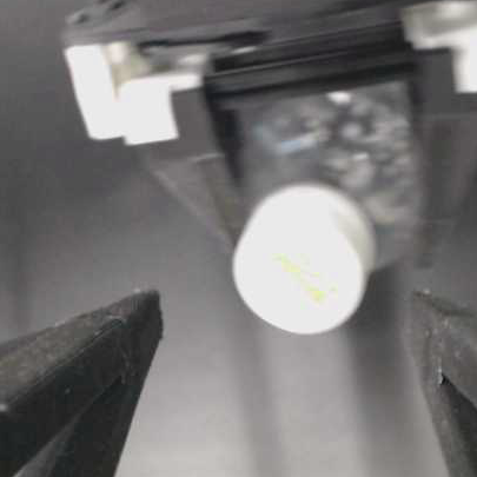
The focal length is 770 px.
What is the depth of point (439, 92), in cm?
23.3
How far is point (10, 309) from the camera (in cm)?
42.7
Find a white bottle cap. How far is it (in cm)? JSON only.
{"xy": [306, 247], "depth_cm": 18.1}
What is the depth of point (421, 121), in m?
0.242
